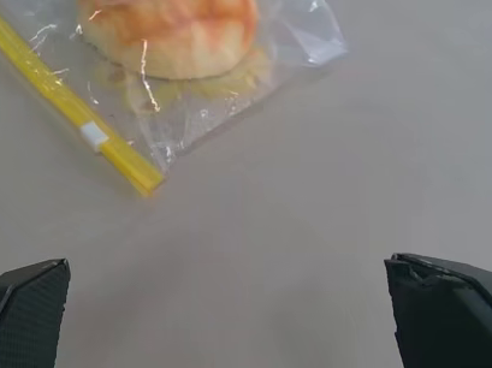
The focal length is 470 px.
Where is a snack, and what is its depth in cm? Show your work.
Location: (169, 10)
Edge pixels: (79, 12), (256, 12)
Span in pixels = 256 − 79 = 177 px
Actual span ≈ 9.1 cm
Depth = focal length × actual span / span in pixels = 470 × 9.1 / 177 = 24.2 cm
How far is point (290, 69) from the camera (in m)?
0.252
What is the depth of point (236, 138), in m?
0.218
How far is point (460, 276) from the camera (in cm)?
7.6
